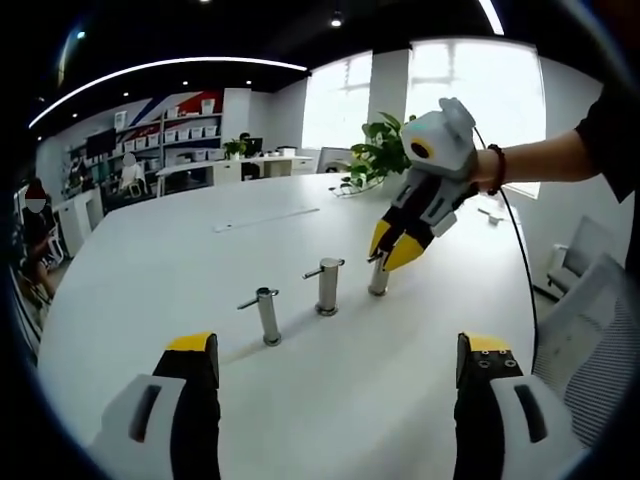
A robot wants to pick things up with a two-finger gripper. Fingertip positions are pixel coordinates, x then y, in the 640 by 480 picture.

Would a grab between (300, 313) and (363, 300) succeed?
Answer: No

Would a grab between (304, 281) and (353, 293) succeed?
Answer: Yes

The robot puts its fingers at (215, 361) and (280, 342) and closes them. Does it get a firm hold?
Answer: No

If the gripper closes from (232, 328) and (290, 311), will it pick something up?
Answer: Yes

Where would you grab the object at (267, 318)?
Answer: [[232, 342], [287, 299]]

